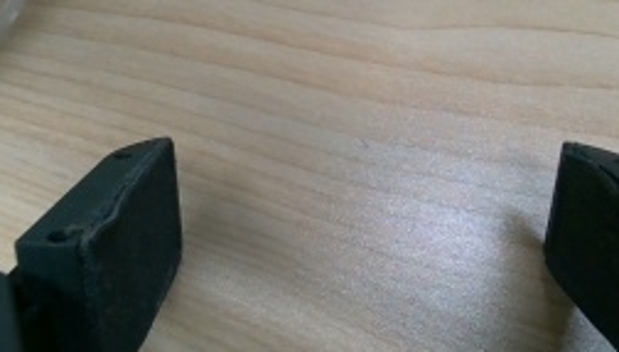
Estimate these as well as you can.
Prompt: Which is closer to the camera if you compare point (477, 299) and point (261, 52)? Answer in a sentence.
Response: The nearer one is point (477, 299).

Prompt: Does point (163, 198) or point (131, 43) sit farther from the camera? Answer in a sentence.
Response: My answer is point (131, 43).

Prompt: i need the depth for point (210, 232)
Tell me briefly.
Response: 107 millimetres or so.

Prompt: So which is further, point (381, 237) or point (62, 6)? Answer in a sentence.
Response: Point (62, 6) lies farther out.

